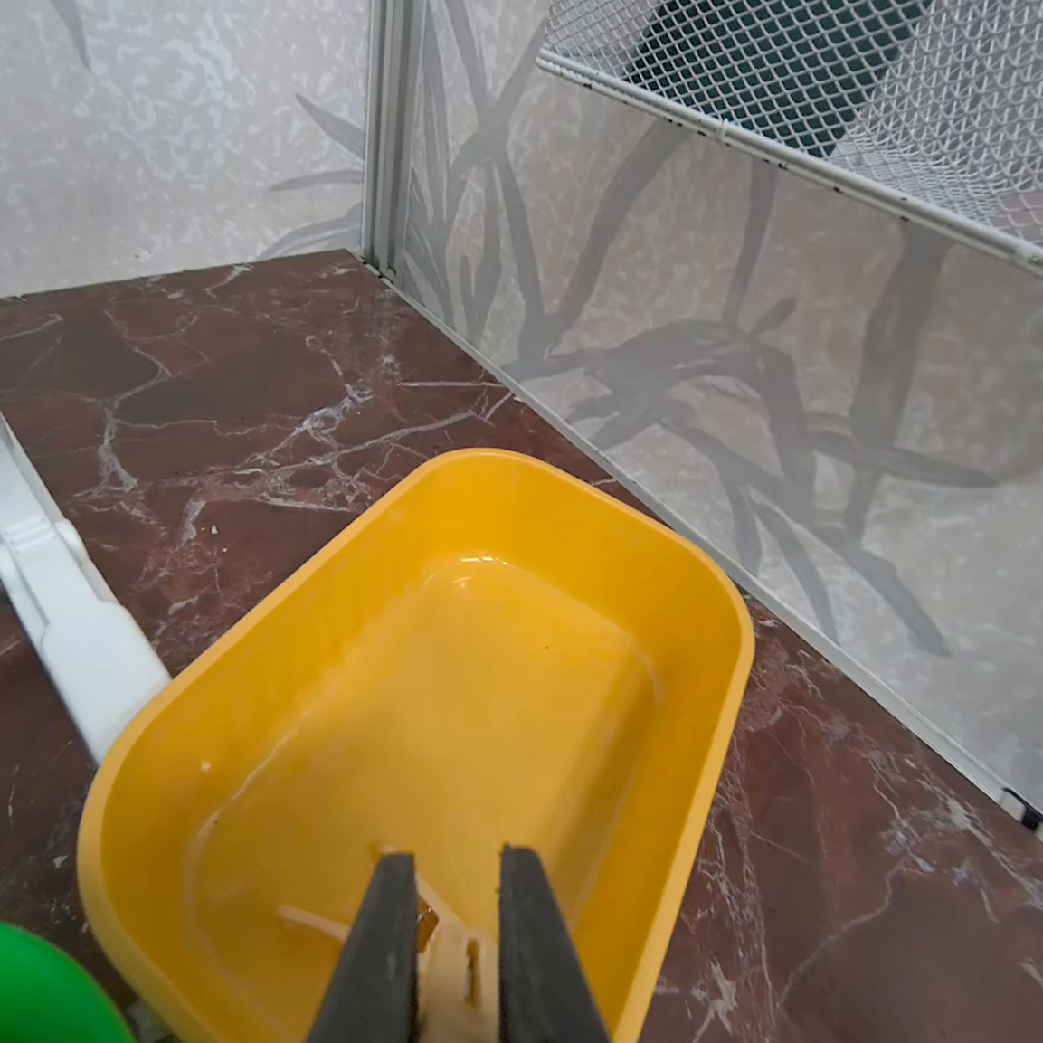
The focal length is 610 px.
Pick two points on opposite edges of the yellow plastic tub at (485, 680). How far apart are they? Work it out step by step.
Physical size ~ 17.2 cm
Opposite edges: (152, 701), (691, 865)
Size in the image = sqrt((691 - 152)**2 + (865 - 701)**2) = 563 px
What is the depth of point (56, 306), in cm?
44.6
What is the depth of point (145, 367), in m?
0.415
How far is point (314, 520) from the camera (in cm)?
34.7
